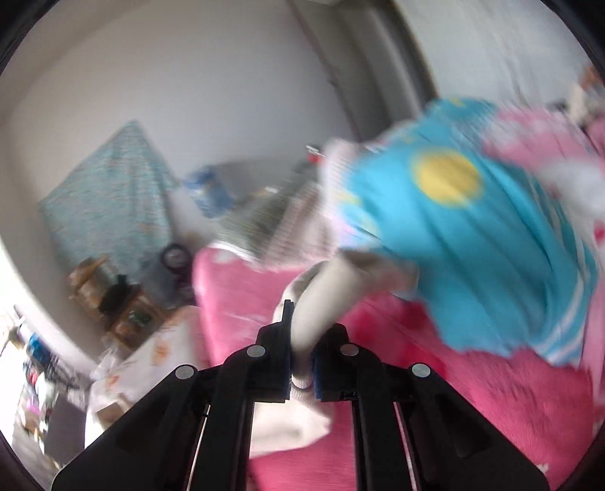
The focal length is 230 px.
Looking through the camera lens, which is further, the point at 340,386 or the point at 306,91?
the point at 306,91

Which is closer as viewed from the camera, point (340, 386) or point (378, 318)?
point (340, 386)

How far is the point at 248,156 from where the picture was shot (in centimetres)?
169.5

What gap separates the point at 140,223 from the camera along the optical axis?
151.0 centimetres

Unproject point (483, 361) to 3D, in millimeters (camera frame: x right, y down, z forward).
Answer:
(197, 120, 169)

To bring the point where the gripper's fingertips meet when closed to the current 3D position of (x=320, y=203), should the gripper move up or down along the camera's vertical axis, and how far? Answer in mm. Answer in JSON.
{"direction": "up", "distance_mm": 150}

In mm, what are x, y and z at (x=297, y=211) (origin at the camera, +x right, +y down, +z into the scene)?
(-8, -93, 559)

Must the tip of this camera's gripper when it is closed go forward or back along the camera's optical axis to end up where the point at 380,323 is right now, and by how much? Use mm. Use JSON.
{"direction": "forward", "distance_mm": 154}

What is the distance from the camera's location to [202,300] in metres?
0.531

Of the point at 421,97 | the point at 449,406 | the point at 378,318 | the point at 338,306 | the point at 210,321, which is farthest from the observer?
the point at 421,97

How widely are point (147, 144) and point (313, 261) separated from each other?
1.690 meters

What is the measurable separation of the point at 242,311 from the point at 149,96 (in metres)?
1.805

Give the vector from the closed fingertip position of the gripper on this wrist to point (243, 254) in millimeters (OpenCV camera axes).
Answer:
(-136, -25, 412)

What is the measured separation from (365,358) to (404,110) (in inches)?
90.56

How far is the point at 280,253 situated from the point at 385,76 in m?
2.093

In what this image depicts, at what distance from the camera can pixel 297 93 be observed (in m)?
1.631

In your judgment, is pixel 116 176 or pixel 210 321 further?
pixel 116 176

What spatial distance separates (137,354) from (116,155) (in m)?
1.568

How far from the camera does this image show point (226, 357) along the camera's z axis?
13.68 inches

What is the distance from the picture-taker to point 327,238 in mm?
450

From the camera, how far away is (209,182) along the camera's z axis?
4.694ft

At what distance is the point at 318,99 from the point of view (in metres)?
1.715

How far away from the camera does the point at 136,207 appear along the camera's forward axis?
1.462m

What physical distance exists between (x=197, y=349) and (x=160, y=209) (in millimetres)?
1522

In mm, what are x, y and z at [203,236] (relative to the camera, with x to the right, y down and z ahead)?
(-779, -105, 1776)

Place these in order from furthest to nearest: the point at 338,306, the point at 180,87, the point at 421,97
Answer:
the point at 421,97
the point at 180,87
the point at 338,306

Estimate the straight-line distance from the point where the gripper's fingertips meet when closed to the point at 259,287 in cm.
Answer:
33.6
